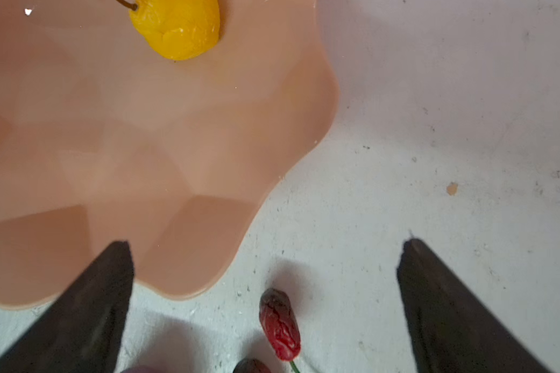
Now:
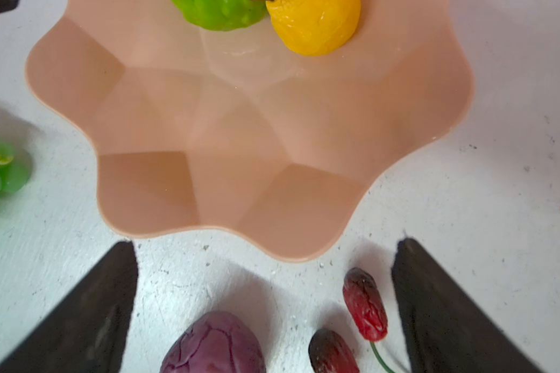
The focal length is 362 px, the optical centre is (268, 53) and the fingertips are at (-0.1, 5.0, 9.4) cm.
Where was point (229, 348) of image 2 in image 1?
out of view
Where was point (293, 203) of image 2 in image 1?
[191, 236]
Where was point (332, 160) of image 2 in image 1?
[231, 185]
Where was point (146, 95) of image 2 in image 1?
[37, 152]
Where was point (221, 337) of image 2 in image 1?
out of view
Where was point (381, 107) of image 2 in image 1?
[271, 124]
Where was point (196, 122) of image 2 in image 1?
[94, 171]
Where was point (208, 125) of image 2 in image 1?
[108, 171]
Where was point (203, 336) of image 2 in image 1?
out of view
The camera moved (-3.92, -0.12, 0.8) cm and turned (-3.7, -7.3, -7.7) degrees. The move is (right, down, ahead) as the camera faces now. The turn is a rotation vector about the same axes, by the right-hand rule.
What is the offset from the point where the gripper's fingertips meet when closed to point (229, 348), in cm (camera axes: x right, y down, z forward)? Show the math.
Match in image 1: out of view, so can't triangulate
Estimated depth ≈ 18.9 cm
Right of the camera ≈ -2.0 cm
Down from the camera ≈ 14.4 cm
Offset = (right, down, depth) - fingertips = (-2.0, 14.4, 18.9) - (-0.1, 5.0, 9.4) = (-1.9, 9.4, 9.5) cm
Between the fingers? no
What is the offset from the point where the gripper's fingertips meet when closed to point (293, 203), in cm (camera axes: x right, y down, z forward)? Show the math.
Match in image 1: (191, 236)
Lens distortion: small
Corrected for the turn = (191, 236) rotated by (3.7, 7.3, 7.7) degrees = (219, 196)
Shift in x = 219 - 293 = -74 px
Pixels from centre = 219 - 268 = -49 px
Depth = (focal length · move right - pixels from centre · move ahead) / shift = (362 · (-3.92) - (-49) · 0.8) / (-74) = (-1419.04 - (-39.2)) / (-74) = -1379.84 / (-74) = 18.6 cm
Right of the camera ≈ 1.3 cm
Down from the camera ≈ 7.2 cm
Offset = (right, down, depth) - fingertips = (1.3, 7.2, 18.6) - (-0.1, 5.0, 9.4) = (1.4, 2.2, 9.2) cm
Between the fingers? no
